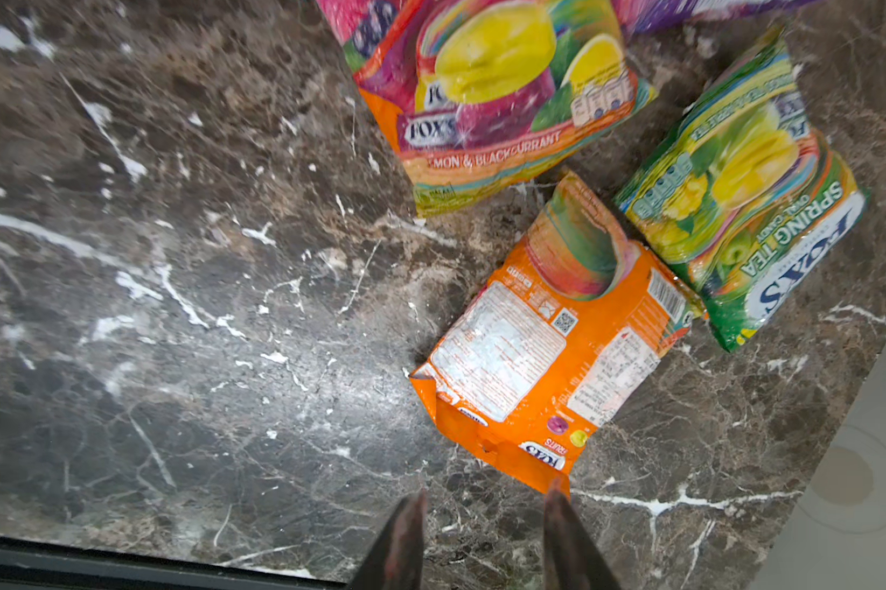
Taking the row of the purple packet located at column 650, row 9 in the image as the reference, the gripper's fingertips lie below it.
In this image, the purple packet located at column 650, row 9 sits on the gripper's right.
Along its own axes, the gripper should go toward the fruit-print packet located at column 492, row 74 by 3mm to the right and 103mm up.
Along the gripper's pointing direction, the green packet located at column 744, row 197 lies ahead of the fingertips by 171mm.
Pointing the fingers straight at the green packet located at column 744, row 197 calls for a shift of 163mm to the right and 45mm up.
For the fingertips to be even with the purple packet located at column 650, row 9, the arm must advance 163mm.
